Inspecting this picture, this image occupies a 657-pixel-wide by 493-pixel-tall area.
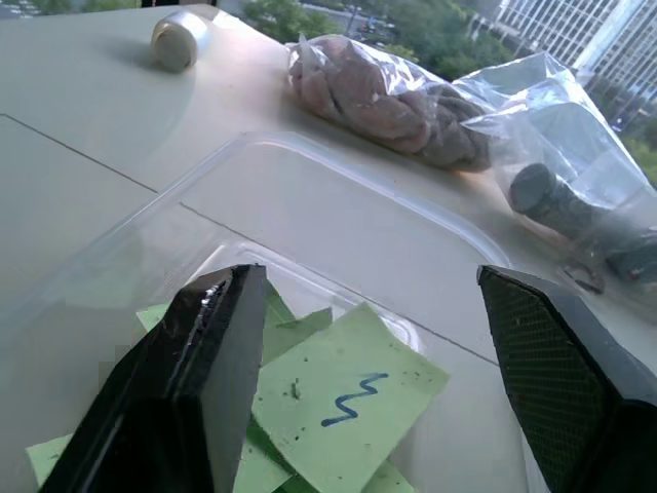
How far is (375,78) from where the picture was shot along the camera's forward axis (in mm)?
397

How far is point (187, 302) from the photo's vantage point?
0.232 feet

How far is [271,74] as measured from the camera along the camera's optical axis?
1.612 ft

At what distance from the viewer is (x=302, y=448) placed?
0.144 meters

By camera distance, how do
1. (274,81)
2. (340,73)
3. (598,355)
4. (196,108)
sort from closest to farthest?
(598,355)
(196,108)
(340,73)
(274,81)

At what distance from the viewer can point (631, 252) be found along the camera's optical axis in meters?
0.367

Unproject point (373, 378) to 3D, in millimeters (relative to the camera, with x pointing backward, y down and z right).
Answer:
(-184, 58, 21)

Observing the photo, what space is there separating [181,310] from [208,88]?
0.378 meters

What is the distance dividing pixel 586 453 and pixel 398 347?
0.143m

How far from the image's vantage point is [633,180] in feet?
1.165

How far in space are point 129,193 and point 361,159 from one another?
226 mm

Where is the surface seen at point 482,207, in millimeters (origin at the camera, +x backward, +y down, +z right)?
(-424, -47, 166)

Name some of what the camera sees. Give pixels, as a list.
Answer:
- clear box (308, 144)

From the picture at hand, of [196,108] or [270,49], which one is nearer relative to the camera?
[196,108]

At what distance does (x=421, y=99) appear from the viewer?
413 millimetres

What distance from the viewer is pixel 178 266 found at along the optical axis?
20.5cm

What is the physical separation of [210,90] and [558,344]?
0.398 meters

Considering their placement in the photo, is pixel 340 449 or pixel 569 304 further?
pixel 340 449
